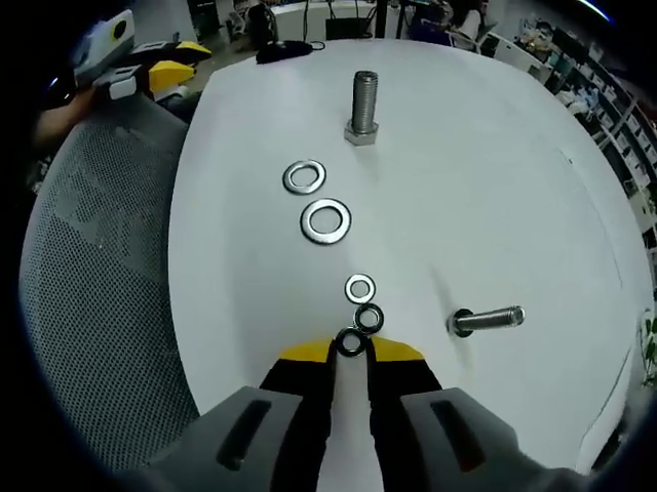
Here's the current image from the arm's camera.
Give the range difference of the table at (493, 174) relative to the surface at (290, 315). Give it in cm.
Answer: About 4.1 centimetres further away.
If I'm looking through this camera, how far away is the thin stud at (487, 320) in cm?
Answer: Somewhere near 8.5 centimetres.
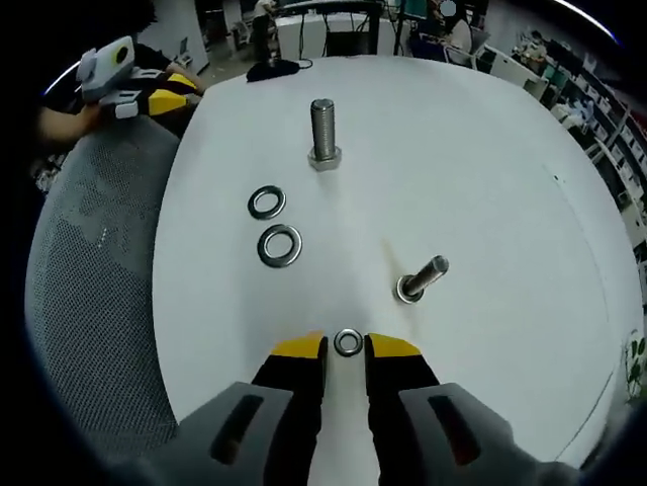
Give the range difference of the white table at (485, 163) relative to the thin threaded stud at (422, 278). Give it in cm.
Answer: About 9.6 centimetres further away.
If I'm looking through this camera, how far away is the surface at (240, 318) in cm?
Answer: Somewhere near 13.8 centimetres.
